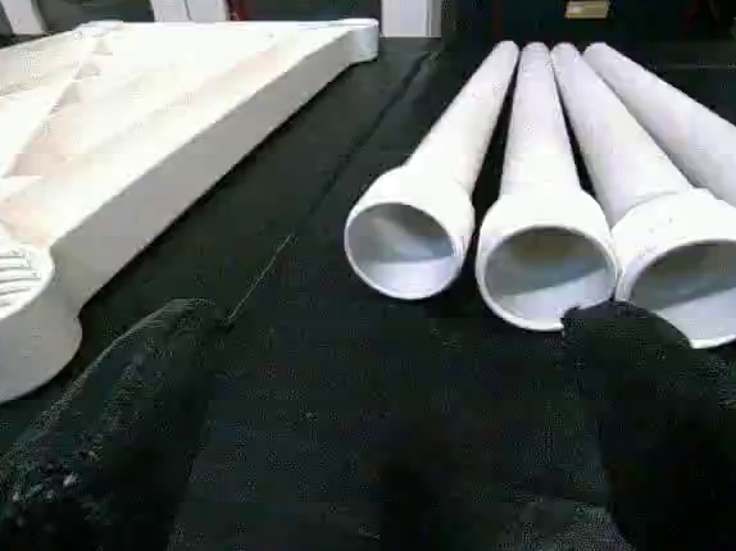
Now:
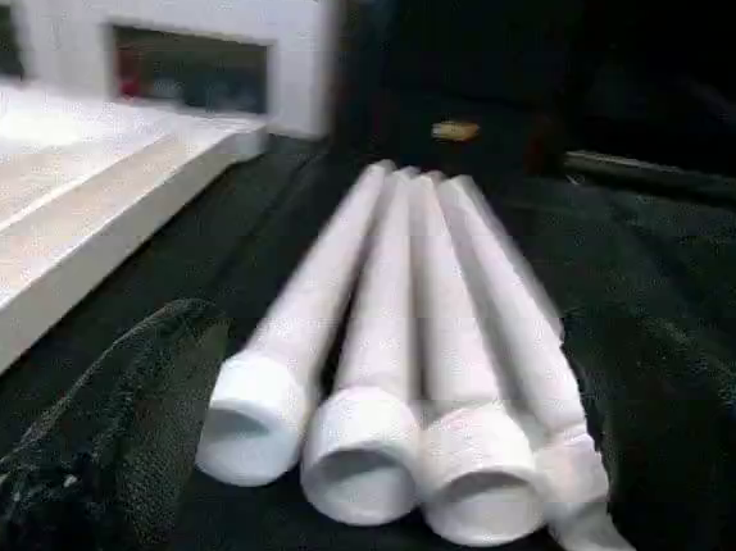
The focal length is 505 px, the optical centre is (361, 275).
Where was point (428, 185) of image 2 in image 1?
[567, 48]
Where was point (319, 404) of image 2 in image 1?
[481, 215]
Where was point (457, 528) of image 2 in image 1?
hidden
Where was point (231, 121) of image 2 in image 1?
[344, 23]
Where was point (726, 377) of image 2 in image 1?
on the gripper
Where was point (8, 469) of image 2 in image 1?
on the gripper
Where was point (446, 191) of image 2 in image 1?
[588, 53]
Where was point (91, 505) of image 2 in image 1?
on the gripper
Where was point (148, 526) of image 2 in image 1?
on the gripper
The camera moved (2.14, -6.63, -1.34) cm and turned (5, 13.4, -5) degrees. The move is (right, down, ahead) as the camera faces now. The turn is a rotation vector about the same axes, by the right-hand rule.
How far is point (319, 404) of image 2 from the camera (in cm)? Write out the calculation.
In image 1: (481, 215)
Lens distortion: small
Corrected for the turn = (481, 215) rotated by (-5, -13.4, 5) degrees = (363, 266)
Parallax in y = 266 - 404 = -138 px
Pixels from centre = 266 - 275 = -9 px
Depth = (focal length * move down - pixels from centre * move ahead) / parallax = (505 * (-6.63) - (-9) * (-1.34)) / (-138) = (-3348.15 - 12.06) / (-138) = -3360.21 / (-138) = 24.3 cm
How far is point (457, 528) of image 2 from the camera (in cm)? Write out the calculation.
In image 1: hidden, so can't triangulate
Estimated depth ≈ 21.3 cm
